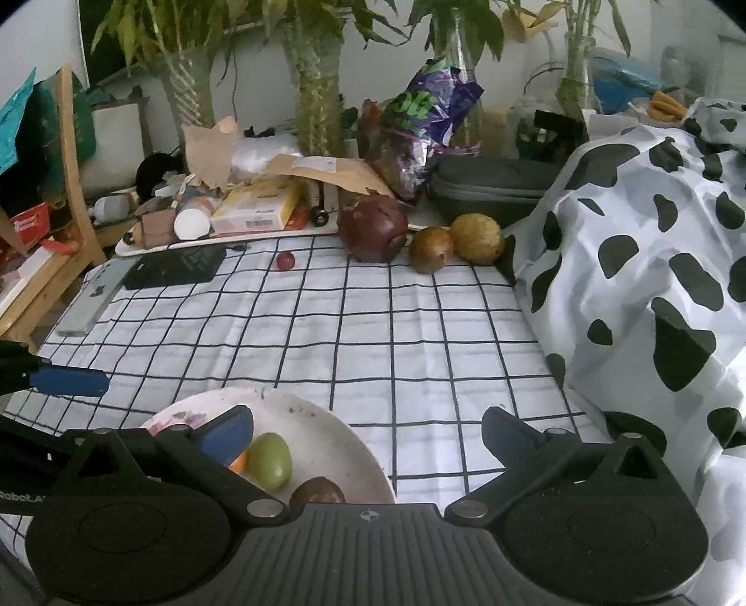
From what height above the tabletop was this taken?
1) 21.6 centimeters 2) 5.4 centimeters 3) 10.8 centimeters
1

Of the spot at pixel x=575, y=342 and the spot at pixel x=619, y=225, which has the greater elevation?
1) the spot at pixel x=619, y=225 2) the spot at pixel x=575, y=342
1

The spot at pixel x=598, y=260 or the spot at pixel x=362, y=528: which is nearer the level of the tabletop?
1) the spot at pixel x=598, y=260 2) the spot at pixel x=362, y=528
1

